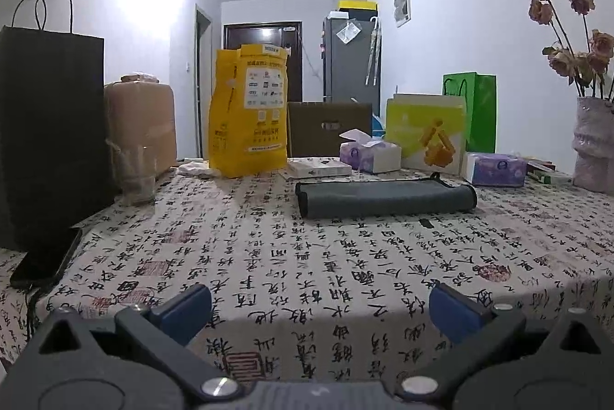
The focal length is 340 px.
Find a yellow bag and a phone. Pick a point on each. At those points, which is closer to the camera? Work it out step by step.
Yellow bag: pixel (248, 134), depth ≈ 75.6 cm
Phone: pixel (42, 266), depth ≈ 30.4 cm
Comparison: 30.4 < 75.6
Answer: phone
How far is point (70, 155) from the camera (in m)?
0.44
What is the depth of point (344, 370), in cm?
28.7
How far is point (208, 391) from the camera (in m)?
0.06
